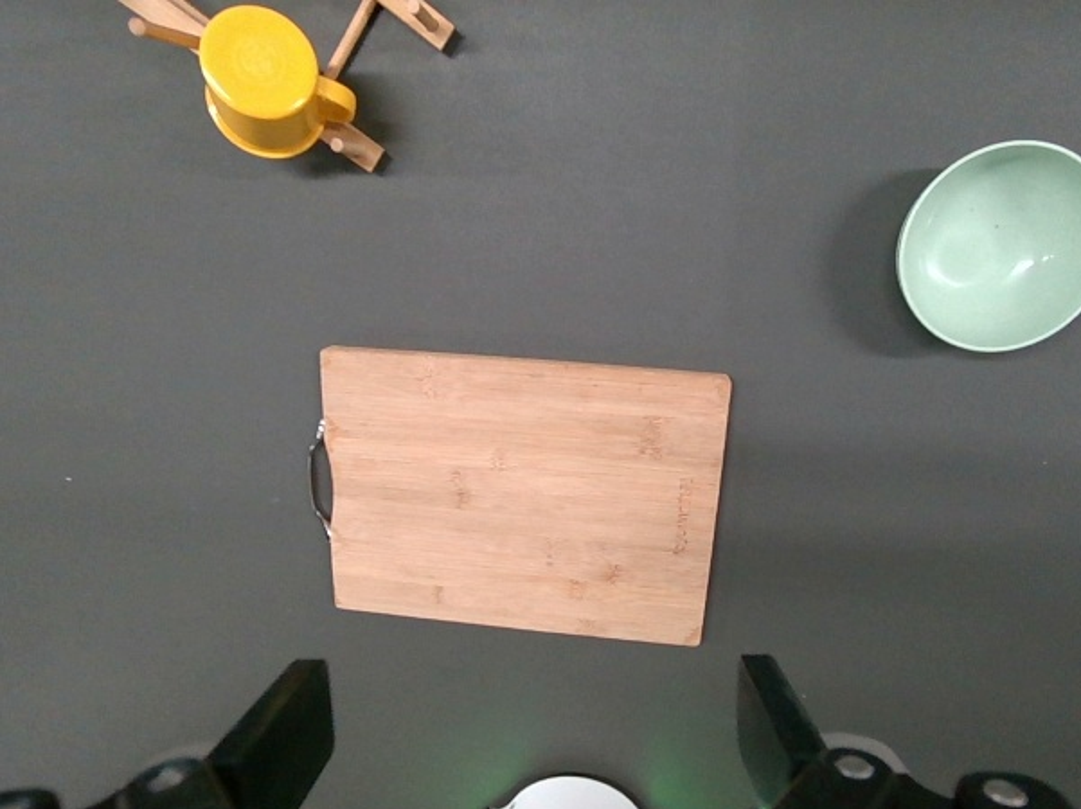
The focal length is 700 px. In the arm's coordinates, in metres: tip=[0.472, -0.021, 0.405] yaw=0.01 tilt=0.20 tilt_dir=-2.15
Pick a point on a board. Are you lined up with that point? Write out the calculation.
Board: at (522, 495)
Going straight down, the gripper lands at: (625, 389)
Error right in the image ≈ -0.086 m
Error up in the image ≈ -0.090 m
Image right, in the arm's axes = (cos(yaw), sin(yaw)) = (cos(0.01), sin(0.01)) = (1.000, 0.010)
Image up, in the arm's axes = (-sin(yaw), cos(yaw)) = (-0.010, 1.000)
Move = error right · image right + error up · image up = -0.086 · (1.000, 0.010) + (-0.090) · (-0.010, 1.000) = (-0.085, -0.091) m
New position = tip + move = (0.472, -0.021) + (-0.085, -0.091) = (0.387, -0.112) m
Length of the move = √((-0.085)² + (-0.091)²) = 0.125 m
Lined up (within 0.02 m)? 0.125 ≥ 0.02, so no
